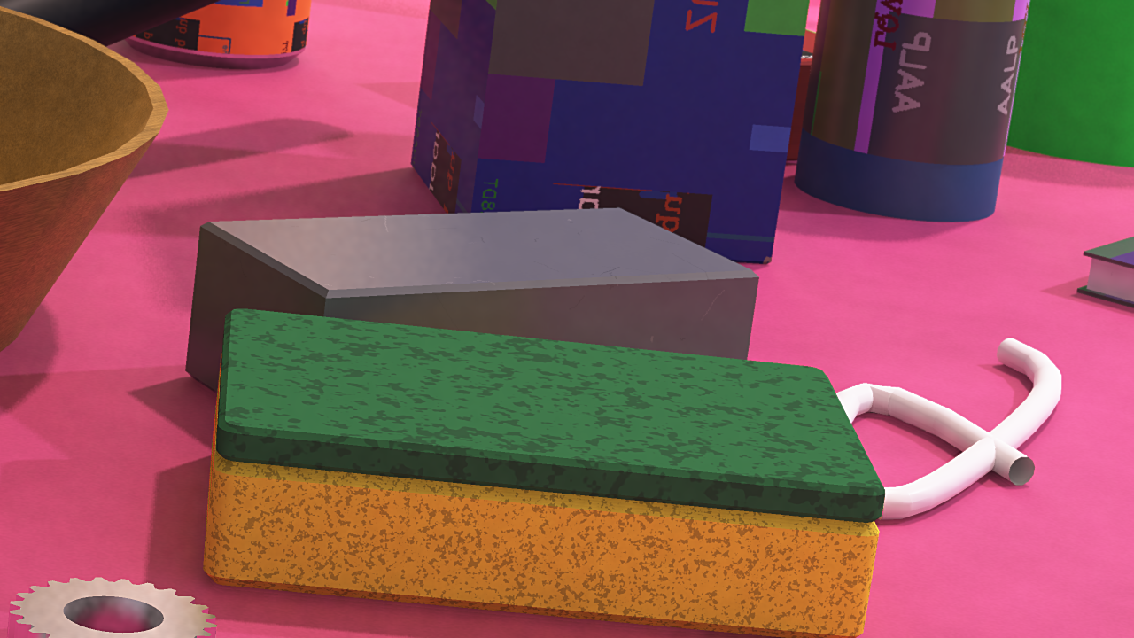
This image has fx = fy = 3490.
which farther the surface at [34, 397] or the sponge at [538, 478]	the surface at [34, 397]
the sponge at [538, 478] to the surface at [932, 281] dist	277 mm
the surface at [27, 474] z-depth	606 mm
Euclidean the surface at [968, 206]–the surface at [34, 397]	314 mm
